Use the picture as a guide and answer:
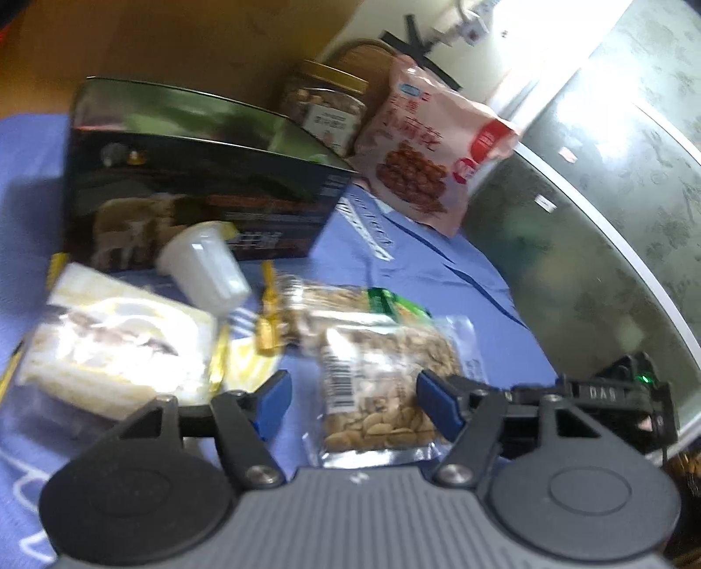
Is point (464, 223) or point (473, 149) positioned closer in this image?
point (473, 149)

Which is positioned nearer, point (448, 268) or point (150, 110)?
point (150, 110)

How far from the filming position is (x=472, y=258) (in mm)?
546

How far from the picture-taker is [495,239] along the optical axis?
0.638 m

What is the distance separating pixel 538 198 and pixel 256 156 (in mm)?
596

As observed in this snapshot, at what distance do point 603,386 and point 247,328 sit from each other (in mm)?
208

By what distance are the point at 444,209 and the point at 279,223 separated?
14.06 inches

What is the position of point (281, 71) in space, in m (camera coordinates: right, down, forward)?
(-0.103, -0.303, 0.344)

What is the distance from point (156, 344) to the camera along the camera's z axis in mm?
113

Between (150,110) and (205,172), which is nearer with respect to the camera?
(205,172)

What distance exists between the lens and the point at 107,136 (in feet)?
0.314

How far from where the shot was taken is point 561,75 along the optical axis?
1.555ft

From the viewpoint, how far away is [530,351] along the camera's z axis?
0.445m

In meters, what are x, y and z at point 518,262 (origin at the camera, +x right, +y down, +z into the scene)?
(0.326, -0.077, 0.611)

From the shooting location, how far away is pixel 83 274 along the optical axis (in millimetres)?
108

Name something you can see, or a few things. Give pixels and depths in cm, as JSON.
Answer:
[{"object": "dark box", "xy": [198, 175], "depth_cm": 14.7}, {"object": "wrapped cake slice", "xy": [109, 345], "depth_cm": 9.9}, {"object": "pink snack bag", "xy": [430, 156], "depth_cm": 44.6}, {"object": "white plastic cup", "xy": [205, 266], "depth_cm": 15.6}, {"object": "gold-lidded nut jar", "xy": [324, 105], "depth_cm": 33.2}, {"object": "blue cloth", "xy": [439, 271], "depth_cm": 41.7}]

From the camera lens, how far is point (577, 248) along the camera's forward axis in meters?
0.523

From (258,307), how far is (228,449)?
14.1 centimetres
